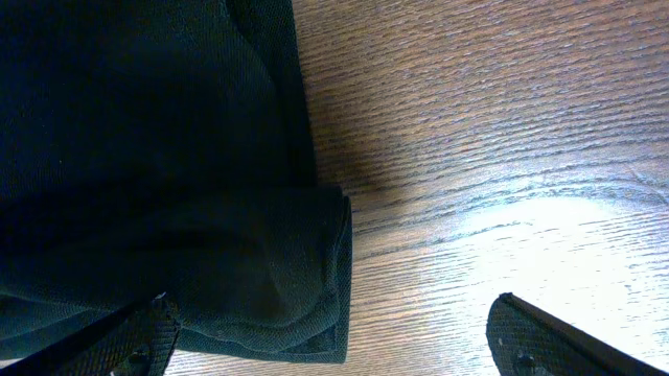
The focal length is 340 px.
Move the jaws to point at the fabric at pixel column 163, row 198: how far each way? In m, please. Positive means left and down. (0.06, -0.01)
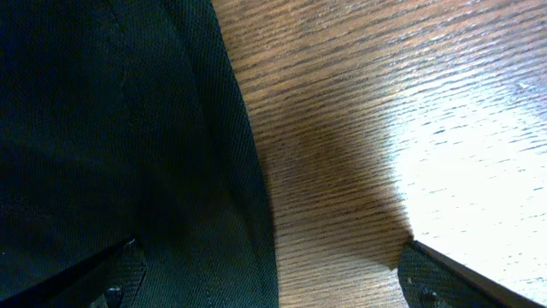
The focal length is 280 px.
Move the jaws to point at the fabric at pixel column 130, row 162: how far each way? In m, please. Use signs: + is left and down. (0.05, -0.03)
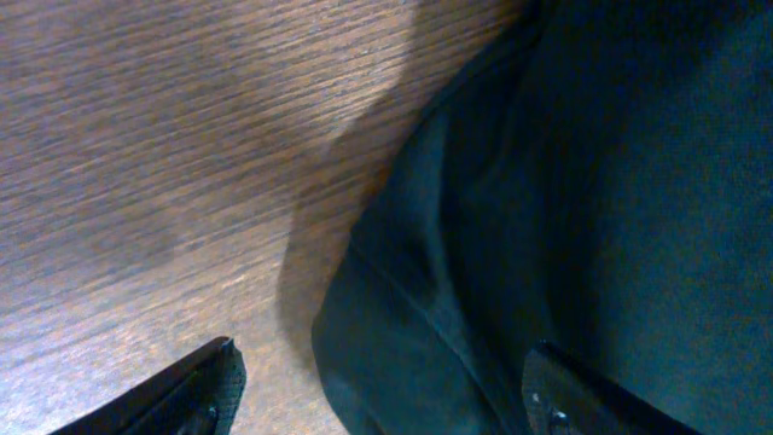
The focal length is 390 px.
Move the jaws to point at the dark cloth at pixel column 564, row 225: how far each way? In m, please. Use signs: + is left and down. (-0.05, -0.03)
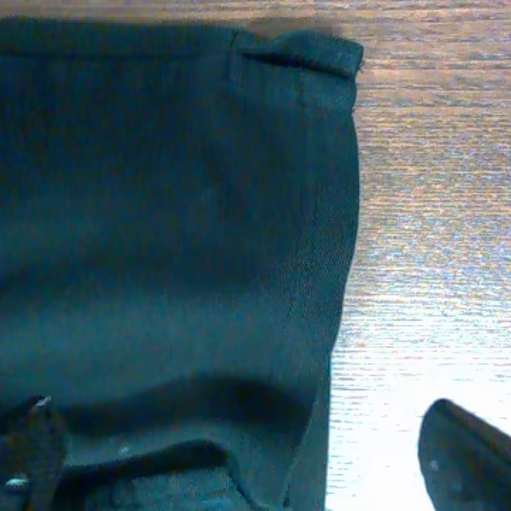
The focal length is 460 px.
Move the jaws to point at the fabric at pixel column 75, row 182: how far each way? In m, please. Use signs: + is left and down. (0.06, -0.03)
